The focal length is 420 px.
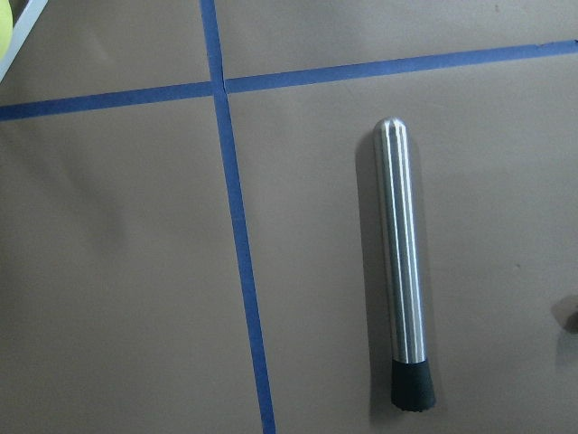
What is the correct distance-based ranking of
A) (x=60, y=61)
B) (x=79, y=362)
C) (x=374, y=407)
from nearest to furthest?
(x=60, y=61)
(x=79, y=362)
(x=374, y=407)

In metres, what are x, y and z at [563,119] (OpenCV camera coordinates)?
(0.205, -0.075, 0.313)

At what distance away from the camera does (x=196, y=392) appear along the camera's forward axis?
12.32 inches

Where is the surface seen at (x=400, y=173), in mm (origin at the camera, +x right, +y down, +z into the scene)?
(77, -32, 290)

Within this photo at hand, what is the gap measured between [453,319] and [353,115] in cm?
17.3

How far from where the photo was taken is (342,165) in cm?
30.5

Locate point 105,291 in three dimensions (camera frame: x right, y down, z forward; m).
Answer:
(-0.132, 0.052, 0.301)

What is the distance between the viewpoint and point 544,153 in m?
0.32

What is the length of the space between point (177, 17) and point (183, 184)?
0.11 metres

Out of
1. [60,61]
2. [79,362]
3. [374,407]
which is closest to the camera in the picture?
[60,61]

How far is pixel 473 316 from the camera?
324 mm

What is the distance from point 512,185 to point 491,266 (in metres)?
0.06

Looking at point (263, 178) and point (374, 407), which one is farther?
point (374, 407)

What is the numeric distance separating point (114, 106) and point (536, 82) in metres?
0.30

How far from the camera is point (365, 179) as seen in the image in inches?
12.08

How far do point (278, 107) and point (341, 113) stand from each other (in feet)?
0.15

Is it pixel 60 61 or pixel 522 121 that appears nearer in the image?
pixel 60 61

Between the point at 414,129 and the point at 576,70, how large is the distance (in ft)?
0.43

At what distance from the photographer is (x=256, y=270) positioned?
0.31 metres

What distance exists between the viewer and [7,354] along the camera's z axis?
0.30m

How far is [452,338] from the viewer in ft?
1.06

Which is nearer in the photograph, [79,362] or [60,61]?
[60,61]

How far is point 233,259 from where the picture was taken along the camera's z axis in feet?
1.00
